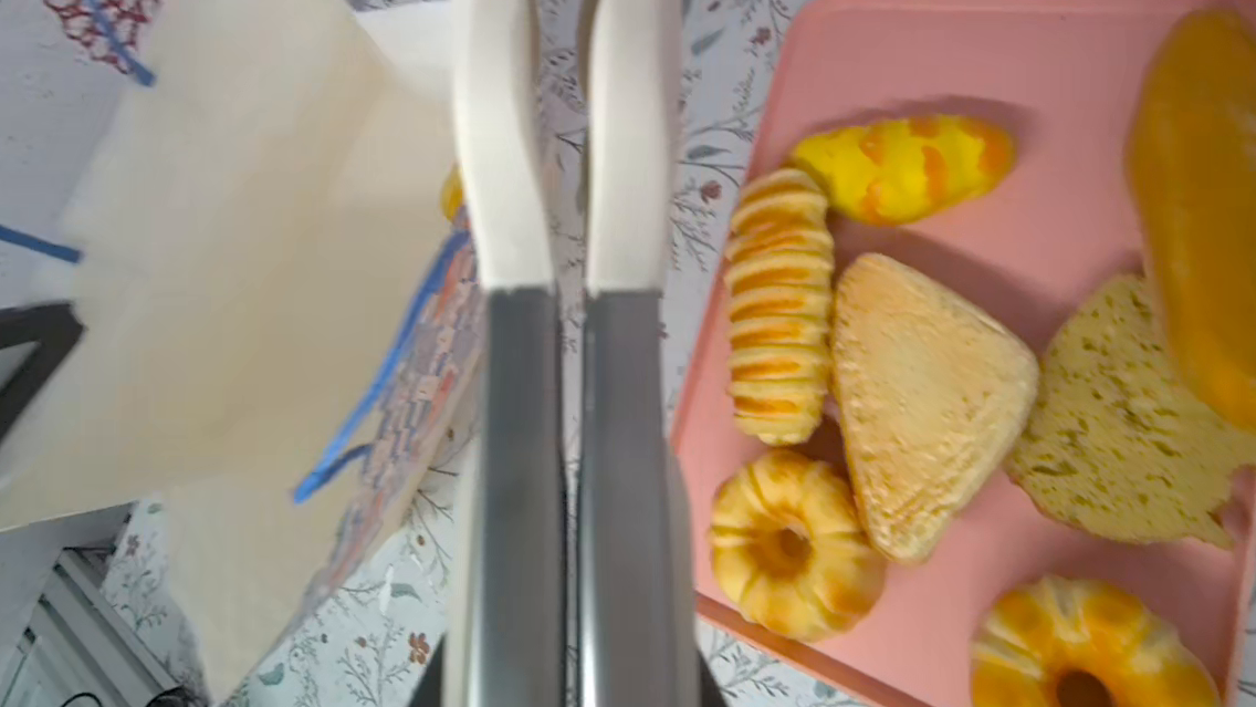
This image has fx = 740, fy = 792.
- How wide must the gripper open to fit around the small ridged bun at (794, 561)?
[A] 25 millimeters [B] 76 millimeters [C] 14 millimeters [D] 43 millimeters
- B
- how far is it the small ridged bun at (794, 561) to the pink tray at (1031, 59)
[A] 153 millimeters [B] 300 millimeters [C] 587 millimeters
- B
